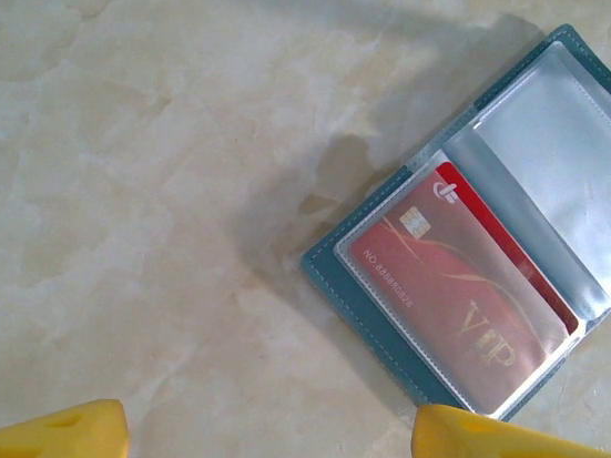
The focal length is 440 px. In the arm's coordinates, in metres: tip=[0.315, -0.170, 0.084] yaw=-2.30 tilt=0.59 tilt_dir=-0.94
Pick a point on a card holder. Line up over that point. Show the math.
Card holder: pixel (551, 152)
Spot straight below the gripper: (243, 380)
Error right in the image ≈ 0.126 m
Error up in the image ≈ 0.092 m
Image right, in the arm's axes = (cos(yaw), sin(yaw)) = (cos(-2.30), sin(-2.30)) = (-0.666, -0.746)
Image up, in the arm's axes = (-sin(yaw), cos(yaw)) = (0.746, -0.666)
Move = error right × image right + error up × image up = 0.126 × (-0.666, -0.746) + 0.092 × (0.746, -0.666) = (-0.015, -0.155) m
Goal = tip + move = (0.315, -0.170) + (-0.015, -0.155) = (0.300, -0.325) m
Distance to move = √((-0.015)² + (-0.155)²) = 0.156 m
Lined up before moving (within 0.02 m)? 0.156 ≥ 0.02, so no
